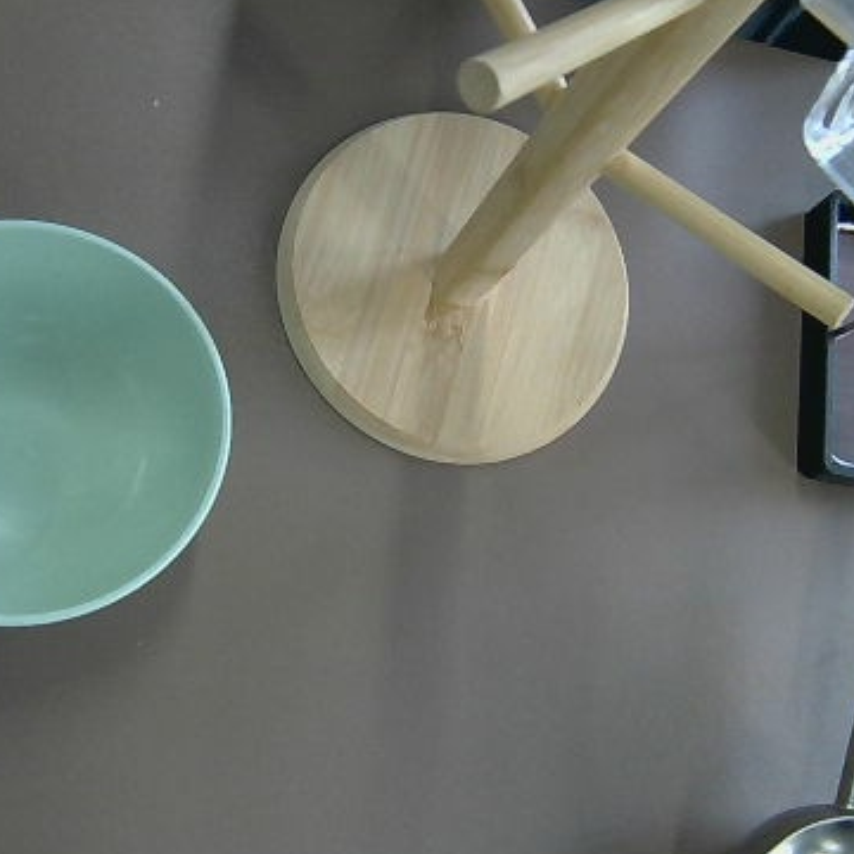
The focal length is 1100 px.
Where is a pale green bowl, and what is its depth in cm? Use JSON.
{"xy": [13, 402], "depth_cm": 39.7}
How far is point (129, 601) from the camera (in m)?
0.41
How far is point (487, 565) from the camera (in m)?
0.44
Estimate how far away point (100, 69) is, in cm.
44.2
